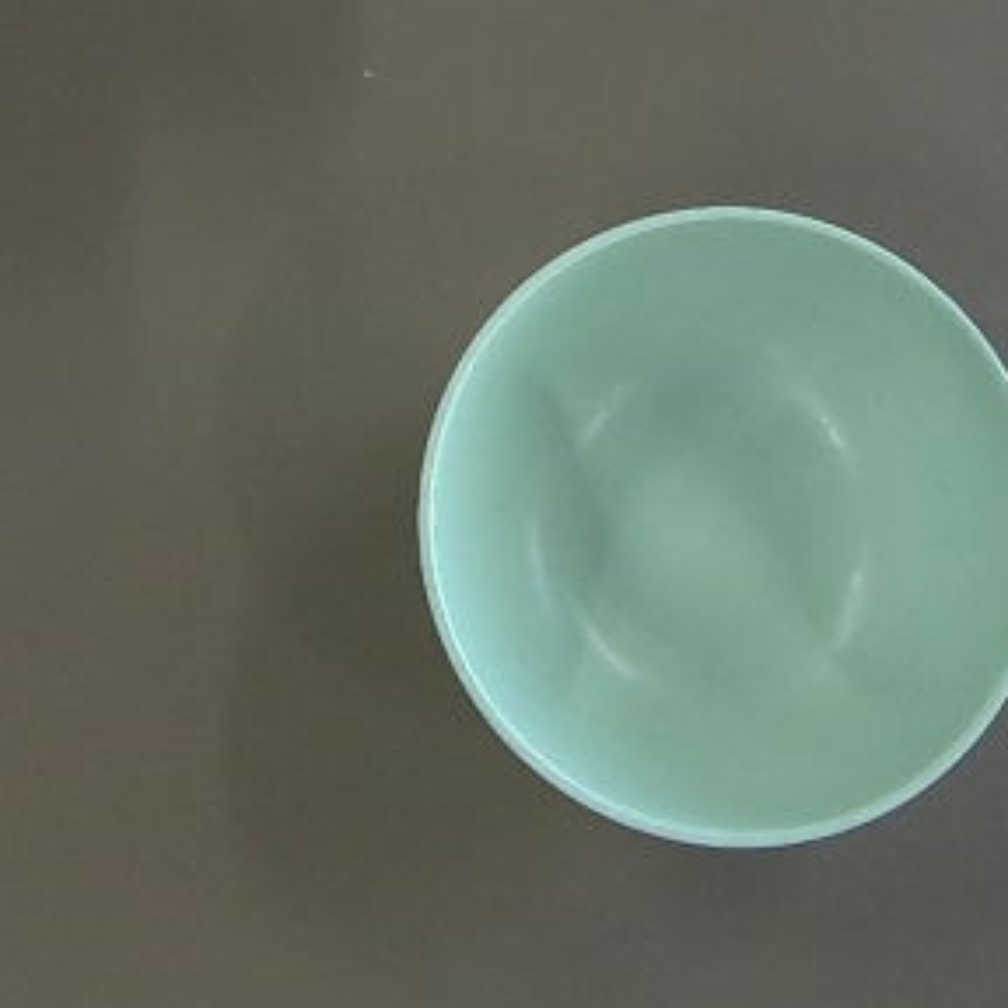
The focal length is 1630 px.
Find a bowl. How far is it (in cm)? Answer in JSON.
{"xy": [733, 491], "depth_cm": 39.7}
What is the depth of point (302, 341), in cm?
39.7
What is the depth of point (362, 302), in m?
0.401
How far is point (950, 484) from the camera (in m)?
0.371
